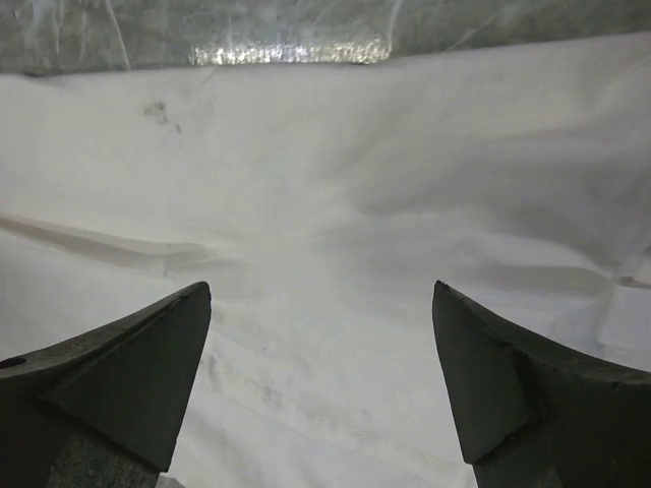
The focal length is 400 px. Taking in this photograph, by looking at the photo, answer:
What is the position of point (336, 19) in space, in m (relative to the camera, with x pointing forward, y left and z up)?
(0.169, -0.001, 0.094)

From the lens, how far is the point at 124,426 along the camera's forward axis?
3.52 inches

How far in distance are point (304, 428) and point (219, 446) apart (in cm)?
9.1

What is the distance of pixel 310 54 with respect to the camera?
178 millimetres

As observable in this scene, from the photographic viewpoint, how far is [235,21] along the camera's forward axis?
0.599 ft

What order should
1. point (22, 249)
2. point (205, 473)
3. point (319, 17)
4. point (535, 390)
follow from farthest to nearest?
point (205, 473)
point (22, 249)
point (319, 17)
point (535, 390)

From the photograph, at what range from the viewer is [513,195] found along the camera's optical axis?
0.174 meters

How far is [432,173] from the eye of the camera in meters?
0.181

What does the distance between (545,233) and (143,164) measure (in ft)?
0.711

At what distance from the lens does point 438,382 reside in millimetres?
226

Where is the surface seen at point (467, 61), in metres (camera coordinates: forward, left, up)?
(0.159, -0.054, 0.072)

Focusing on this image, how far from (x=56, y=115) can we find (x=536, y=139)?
264mm

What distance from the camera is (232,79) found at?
0.194 m

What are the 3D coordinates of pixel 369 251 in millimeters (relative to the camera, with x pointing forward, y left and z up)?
(208, -19, -5)

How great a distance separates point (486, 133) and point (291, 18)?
98 millimetres

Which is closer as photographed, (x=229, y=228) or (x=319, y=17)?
(x=319, y=17)

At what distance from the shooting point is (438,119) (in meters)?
0.172

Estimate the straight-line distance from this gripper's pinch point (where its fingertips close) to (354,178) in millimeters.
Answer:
69

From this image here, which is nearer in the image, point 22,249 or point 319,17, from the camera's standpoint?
point 319,17

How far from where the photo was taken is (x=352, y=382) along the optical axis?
0.248 m

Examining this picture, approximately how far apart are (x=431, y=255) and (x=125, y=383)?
14.6cm

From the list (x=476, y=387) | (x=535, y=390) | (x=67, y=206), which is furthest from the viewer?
(x=67, y=206)

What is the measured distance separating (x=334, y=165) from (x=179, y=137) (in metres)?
0.090

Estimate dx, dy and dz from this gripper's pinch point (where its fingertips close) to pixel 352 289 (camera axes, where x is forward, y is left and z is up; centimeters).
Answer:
(7.1, -1.6, -0.8)

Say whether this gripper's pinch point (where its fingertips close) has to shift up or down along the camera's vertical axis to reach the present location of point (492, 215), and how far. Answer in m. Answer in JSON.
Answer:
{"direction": "up", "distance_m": 0.031}

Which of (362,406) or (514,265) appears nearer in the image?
(514,265)

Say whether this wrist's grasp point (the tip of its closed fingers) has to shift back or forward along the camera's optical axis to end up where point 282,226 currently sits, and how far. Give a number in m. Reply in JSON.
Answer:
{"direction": "forward", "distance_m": 0.070}
